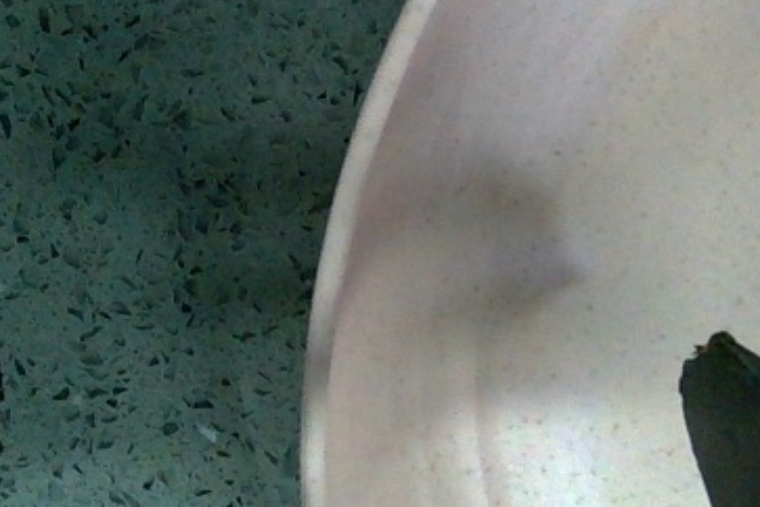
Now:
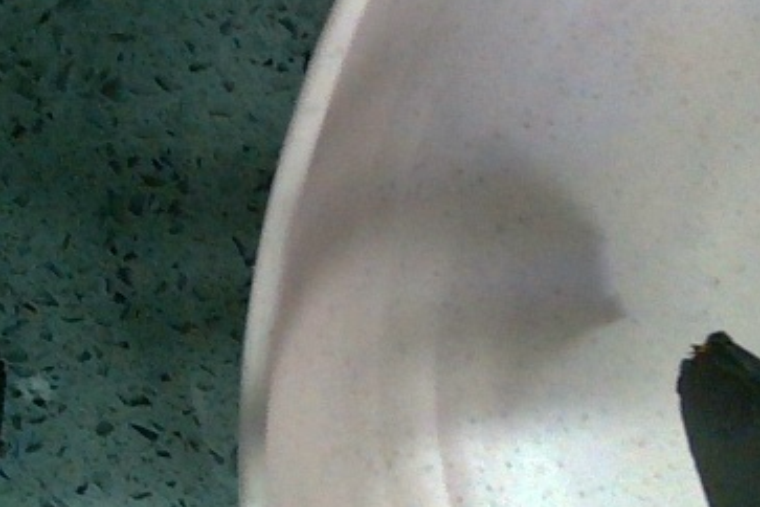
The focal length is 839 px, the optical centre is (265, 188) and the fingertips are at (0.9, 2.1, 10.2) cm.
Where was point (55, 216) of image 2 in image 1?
[130, 233]
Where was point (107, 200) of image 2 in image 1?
[176, 218]
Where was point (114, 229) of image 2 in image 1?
[181, 245]
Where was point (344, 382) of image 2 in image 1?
[392, 386]
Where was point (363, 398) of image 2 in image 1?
[409, 403]
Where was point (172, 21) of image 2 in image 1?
[237, 59]
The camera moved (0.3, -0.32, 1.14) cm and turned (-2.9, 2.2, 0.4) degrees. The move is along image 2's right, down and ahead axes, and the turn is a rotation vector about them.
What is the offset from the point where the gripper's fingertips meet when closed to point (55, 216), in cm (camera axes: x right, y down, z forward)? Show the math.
Same point in image 1: (130, 233)
Lens distortion: small
Without the rotation = (130, 233) rotated by (2.9, -2.2, -0.4) degrees = (97, 192)
Parallax in x = 97 - 55 = 42 px
Pixels from centre = 97 - 265 = -168 px
Depth = (focal length × move right - pixels from centre × move ahead) / parallax = (839 × 0.3 - (-168) × 1.14) / 42 = (251.7 - (-191.52)) / 42 = 443.22 / 42 = 10.6 cm
Right of the camera = (x - centre x) × depth / focal length = (55 - 265) × 10.6 / 839 = -2.7 cm
Down from the camera = (y - centre y) × depth / focal length = (216 - 188) × 10.6 / 839 = 0.4 cm
Offset = (right, down, depth) - fingertips = (-2.7, 0.4, 10.6) - (0.9, 2.1, 10.2) = (-3.6, -1.7, 0.4) cm
Between the fingers? maybe
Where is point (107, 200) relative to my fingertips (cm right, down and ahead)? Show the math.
Same point in image 1: (176, 218)
Lens distortion: small
Without the rotation = (176, 218) rotated by (2.9, -2.2, -0.4) degrees = (143, 176)
Parallax in x = 143 - 107 = 36 px
Pixels from centre = 143 - 265 = -122 px
Depth = (focal length × move right - pixels from centre × move ahead) / parallax = (839 × 0.3 - (-122) × 1.14) / 36 = (251.7 - (-139.08)) / 36 = 390.78 / 36 = 10.9 cm
Right of the camera = (x - centre x) × depth / focal length = (107 - 265) × 10.9 / 839 = -2.1 cm
Down from the camera = (y - centre y) × depth / focal length = (200 - 188) × 10.9 / 839 = 0.2 cm
Offset = (right, down, depth) - fingertips = (-2.1, 0.2, 10.9) - (0.9, 2.1, 10.2) = (-3.0, -1.9, 0.7) cm
Between the fingers? no
